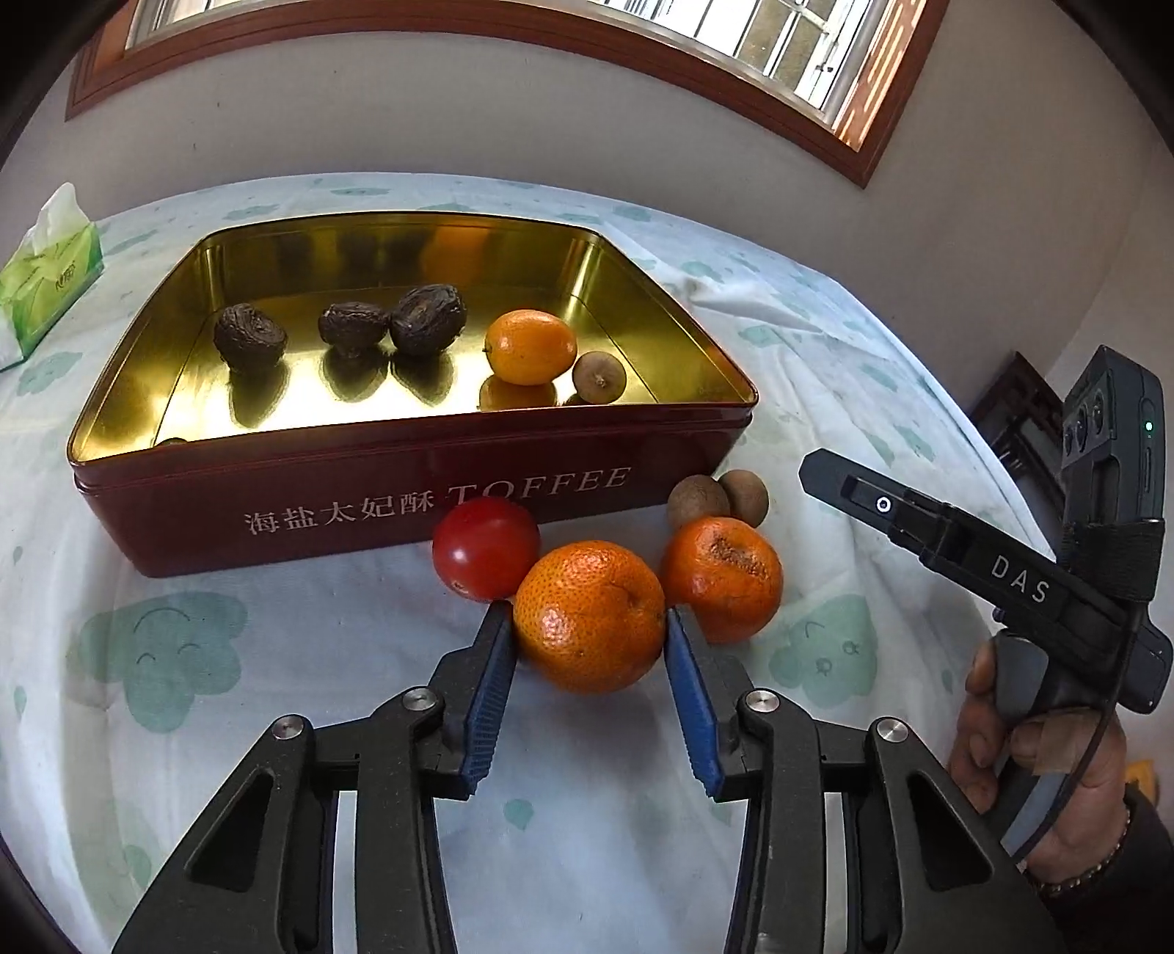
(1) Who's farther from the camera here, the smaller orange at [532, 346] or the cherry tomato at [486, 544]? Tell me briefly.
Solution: The smaller orange, it's more distant.
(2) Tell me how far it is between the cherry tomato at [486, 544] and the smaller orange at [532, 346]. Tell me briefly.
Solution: They're about 4.1 inches apart.
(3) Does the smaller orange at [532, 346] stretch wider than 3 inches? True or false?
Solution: False
